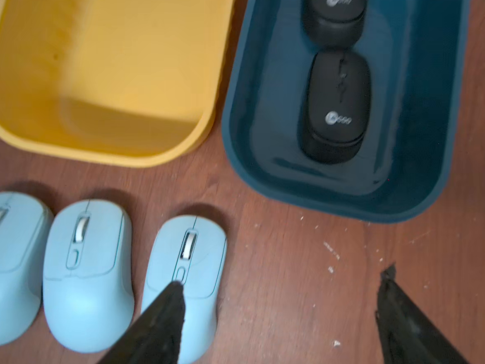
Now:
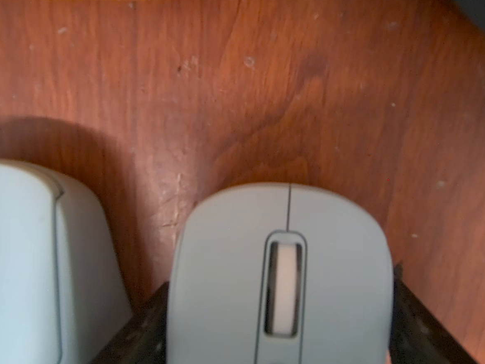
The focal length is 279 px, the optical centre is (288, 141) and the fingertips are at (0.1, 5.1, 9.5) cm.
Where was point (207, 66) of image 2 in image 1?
[179, 177]
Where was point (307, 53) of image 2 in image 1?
[212, 176]
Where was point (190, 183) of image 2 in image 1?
[166, 216]
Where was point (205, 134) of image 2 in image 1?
[175, 200]
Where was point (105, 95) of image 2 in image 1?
[142, 184]
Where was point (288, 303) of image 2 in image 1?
[188, 250]
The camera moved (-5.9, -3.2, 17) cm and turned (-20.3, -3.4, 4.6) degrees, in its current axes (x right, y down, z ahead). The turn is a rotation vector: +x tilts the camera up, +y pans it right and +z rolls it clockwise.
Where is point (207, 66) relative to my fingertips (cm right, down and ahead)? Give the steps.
Match in image 1: (179, 177)
Lens distortion: small, but non-square pixels can throw off triangulation
Depth ≈ 8.1 cm
Right of the camera ≈ -2.3 cm
Down from the camera ≈ -2.0 cm
Offset = (right, down, depth) − fingertips = (-2.3, -2.0, 8.1) − (0.1, 5.1, 9.5) = (-2.4, -7.1, -1.4) cm
Between the fingers? no
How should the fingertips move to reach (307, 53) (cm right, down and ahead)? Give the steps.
Match in image 1: (212, 176)
Lens distortion: small
Without the rotation = (212, 176) rotated by (20.3, 3.4, -4.6) degrees = (228, 82)
Parallax in x = 228 − 307 = -79 px
Pixels from centre = 228 − 288 = -60 px
Depth = (focal length × move right − pixels from centre × move ahead) / parallax = (279 × (-5.9) − (-60) × 17) / (-79) = (-1646.1 − (-1020)) / (-79) = -626.1 / (-79) = 7.9 cm
Right of the camera ≈ 0.6 cm
Down from the camera ≈ -2.3 cm
Offset = (right, down, depth) − fingertips = (0.6, -2.3, 7.9) − (0.1, 5.1, 9.5) = (0.5, -7.4, -1.6) cm
Between the fingers? no
